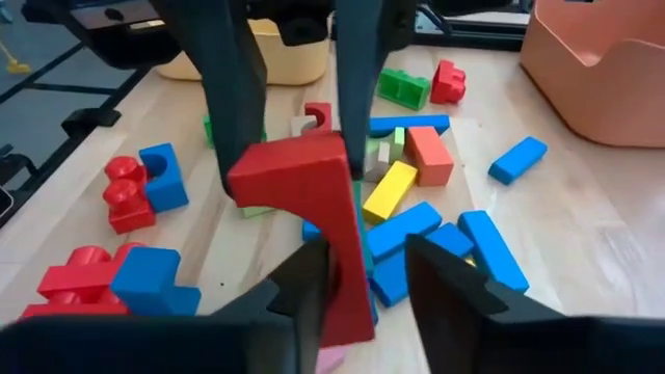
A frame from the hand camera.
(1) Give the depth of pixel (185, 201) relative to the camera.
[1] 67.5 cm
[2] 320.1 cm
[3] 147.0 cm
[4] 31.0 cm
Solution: 4
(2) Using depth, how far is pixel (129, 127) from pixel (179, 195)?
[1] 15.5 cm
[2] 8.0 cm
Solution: 1
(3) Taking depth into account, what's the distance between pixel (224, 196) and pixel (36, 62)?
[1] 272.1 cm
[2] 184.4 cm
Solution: 1
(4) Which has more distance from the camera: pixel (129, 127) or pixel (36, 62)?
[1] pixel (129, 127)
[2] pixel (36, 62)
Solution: 2
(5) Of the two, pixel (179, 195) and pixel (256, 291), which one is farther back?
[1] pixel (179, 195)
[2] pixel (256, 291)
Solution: 1
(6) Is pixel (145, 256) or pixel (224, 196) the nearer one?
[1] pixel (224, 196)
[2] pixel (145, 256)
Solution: 2
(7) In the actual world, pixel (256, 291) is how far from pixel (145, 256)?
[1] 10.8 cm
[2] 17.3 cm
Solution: 2
